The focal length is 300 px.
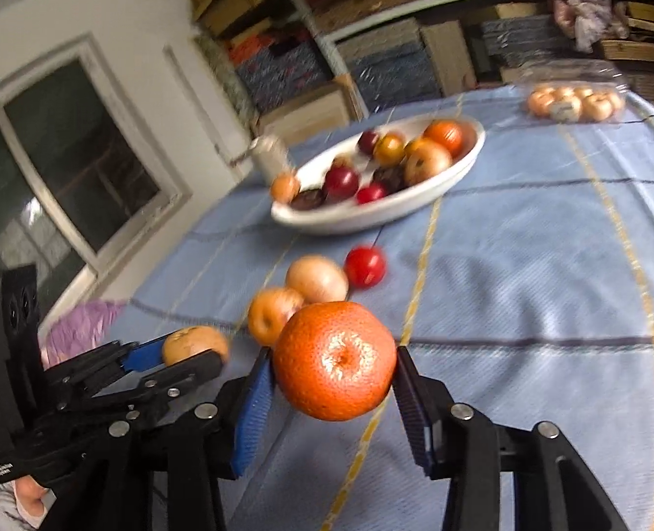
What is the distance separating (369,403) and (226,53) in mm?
2010

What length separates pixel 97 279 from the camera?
42.13 inches

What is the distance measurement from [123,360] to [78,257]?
130.2 cm

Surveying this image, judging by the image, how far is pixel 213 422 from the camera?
0.229 ft

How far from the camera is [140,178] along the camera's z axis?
1283mm

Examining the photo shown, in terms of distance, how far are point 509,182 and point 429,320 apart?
167 mm

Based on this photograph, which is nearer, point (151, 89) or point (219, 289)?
point (219, 289)

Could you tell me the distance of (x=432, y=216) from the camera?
0.253 metres

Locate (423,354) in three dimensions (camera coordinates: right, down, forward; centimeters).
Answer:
(5.5, 5.1, 16.1)

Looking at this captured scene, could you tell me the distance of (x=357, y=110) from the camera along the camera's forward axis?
1.291 meters

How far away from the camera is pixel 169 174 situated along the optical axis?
137.0 centimetres

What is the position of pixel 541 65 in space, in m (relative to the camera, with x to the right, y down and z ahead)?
(0.330, -0.320, 0.300)

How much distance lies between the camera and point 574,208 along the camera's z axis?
175 mm

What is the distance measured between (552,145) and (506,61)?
3.432 feet

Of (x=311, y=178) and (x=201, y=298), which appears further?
(x=311, y=178)

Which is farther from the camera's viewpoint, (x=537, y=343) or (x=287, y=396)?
(x=537, y=343)

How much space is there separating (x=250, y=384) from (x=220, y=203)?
0.615 m

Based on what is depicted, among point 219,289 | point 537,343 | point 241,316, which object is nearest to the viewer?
point 537,343

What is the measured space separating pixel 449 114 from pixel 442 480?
20.50 inches

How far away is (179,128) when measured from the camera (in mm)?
1325

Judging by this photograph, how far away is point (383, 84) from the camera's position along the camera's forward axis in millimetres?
1226

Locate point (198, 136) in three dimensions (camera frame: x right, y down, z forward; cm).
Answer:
(-69.1, -69.9, 141.2)

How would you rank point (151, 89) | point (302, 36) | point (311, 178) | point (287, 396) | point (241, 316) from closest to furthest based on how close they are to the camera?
point (287, 396) < point (241, 316) < point (311, 178) < point (151, 89) < point (302, 36)
